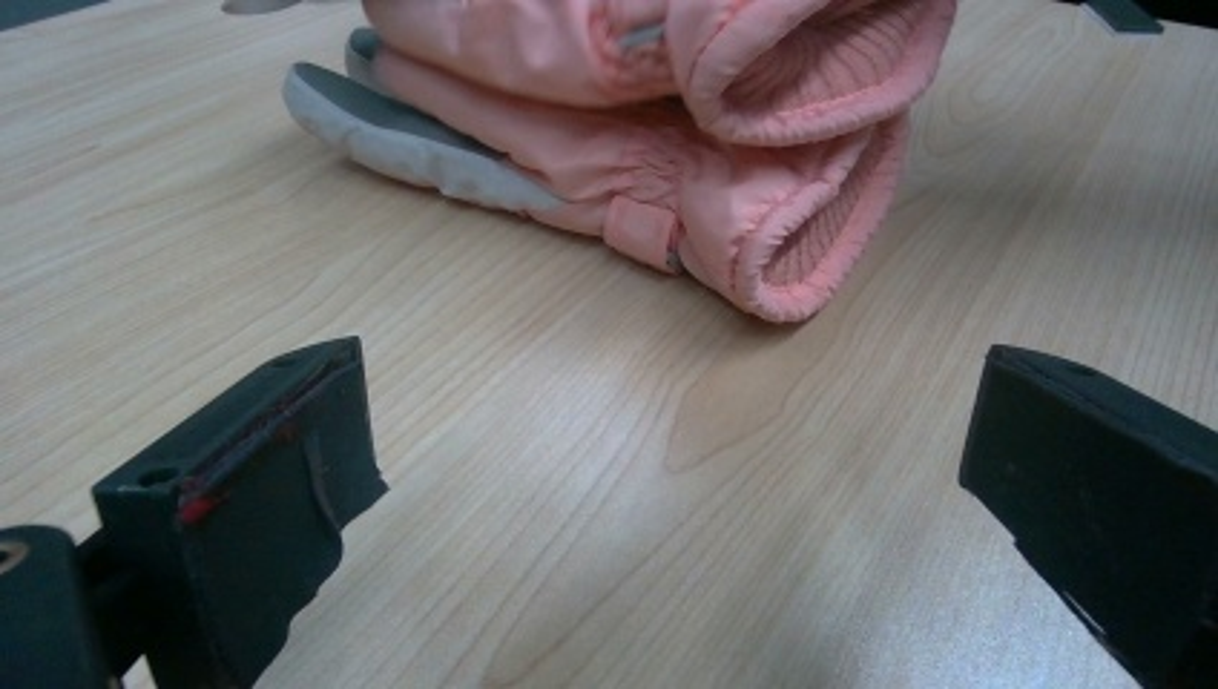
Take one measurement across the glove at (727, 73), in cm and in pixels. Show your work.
Real size ≈ 13.6 cm
Edges: (452, 73), (935, 73)
Apparent size = 935 - 452 = 483 px
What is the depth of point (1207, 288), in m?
0.183
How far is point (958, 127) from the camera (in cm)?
25.0
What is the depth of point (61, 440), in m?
0.158
